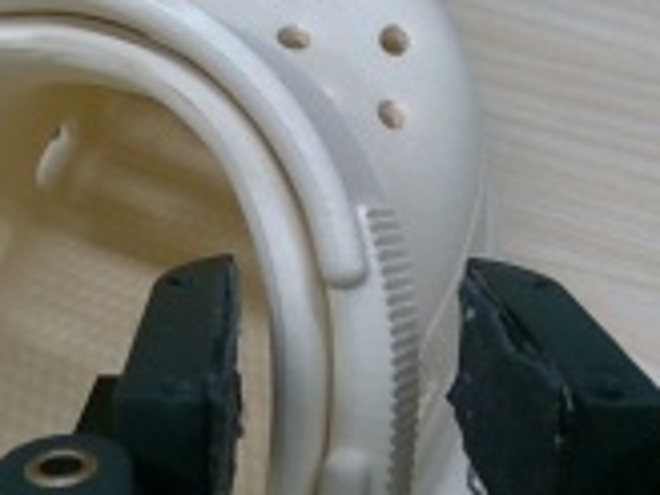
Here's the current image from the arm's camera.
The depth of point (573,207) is 0.236 metres.
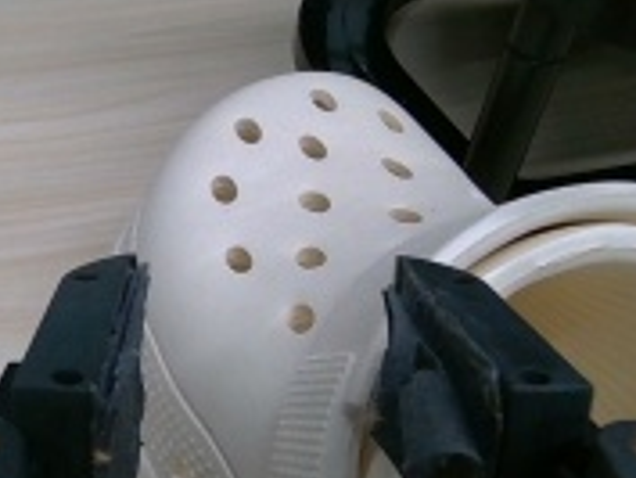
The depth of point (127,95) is 0.323 metres.
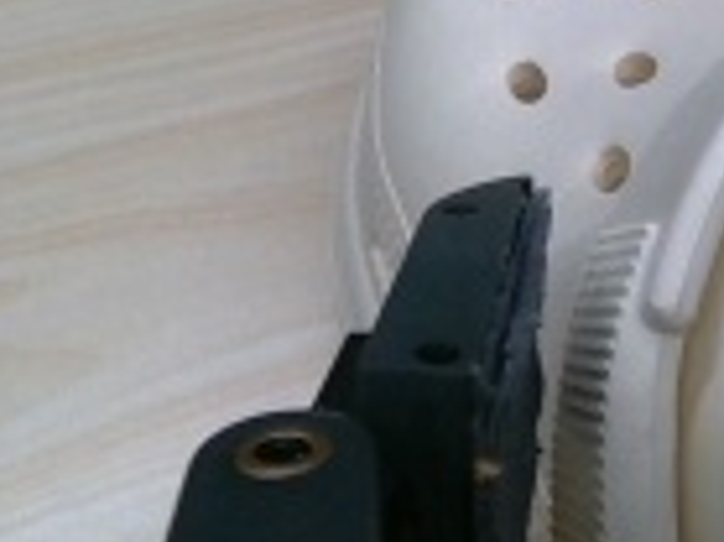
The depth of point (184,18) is 0.274 metres.
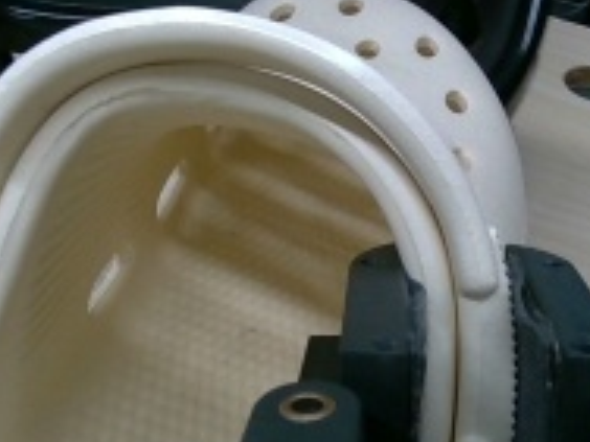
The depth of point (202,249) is 0.191 metres.
